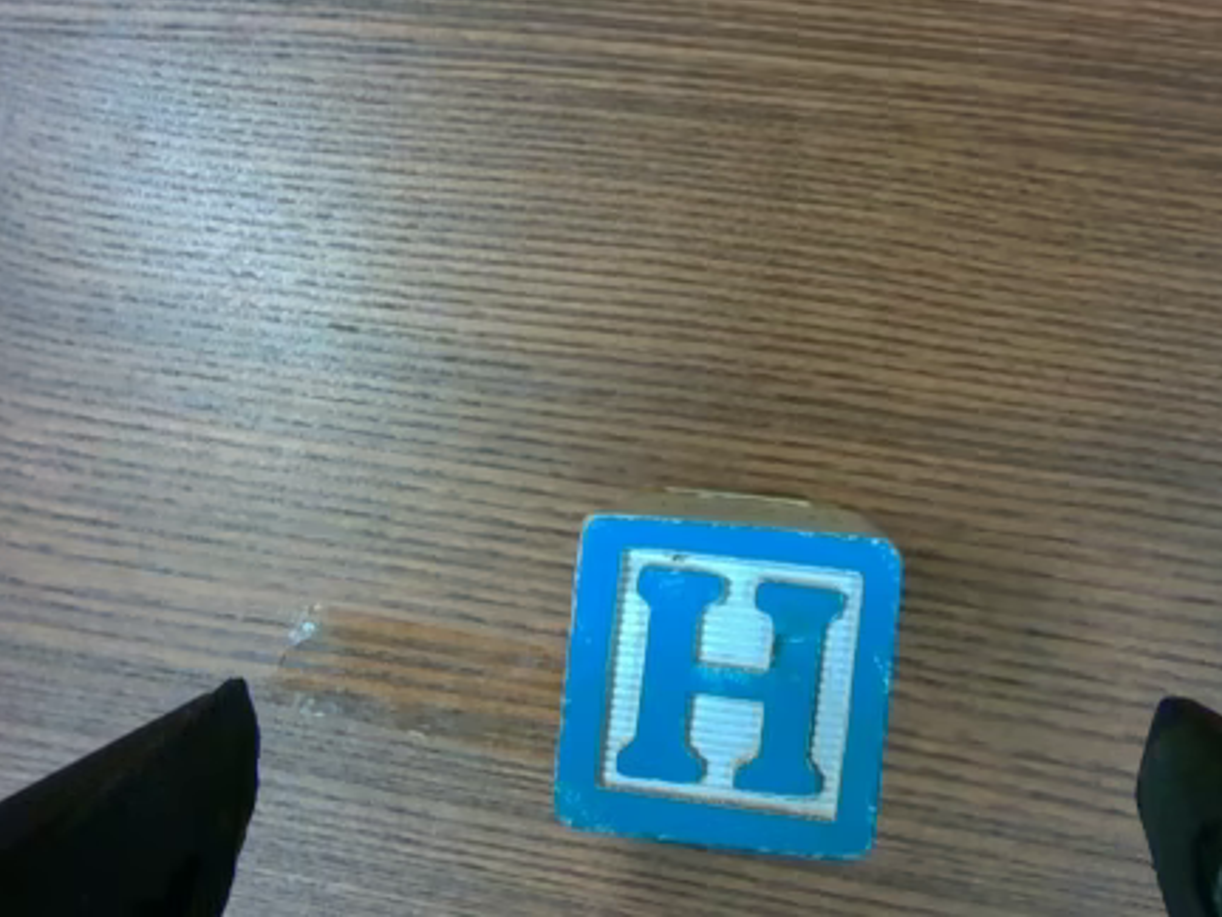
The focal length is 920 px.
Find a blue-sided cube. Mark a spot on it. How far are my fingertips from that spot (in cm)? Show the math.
Where the fingertips would meet: at (695, 743), depth ≈ 9.5 cm
Blue-sided cube: at (736, 587), depth ≈ 8.5 cm
Forward = object depth - fingertip depth = 8.5 - 9.5 = -1.0 cm
Right of the fingertips ≈ 0.4 cm
Down from the fingertips ≈ -1.8 cm
Distance = √(forward² + right² + down²) = √((-1.0)² + 0.4² + (-1.8)²) = 2.1 cm
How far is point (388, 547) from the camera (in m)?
0.148
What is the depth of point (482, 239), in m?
0.149
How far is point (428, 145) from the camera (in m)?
0.150
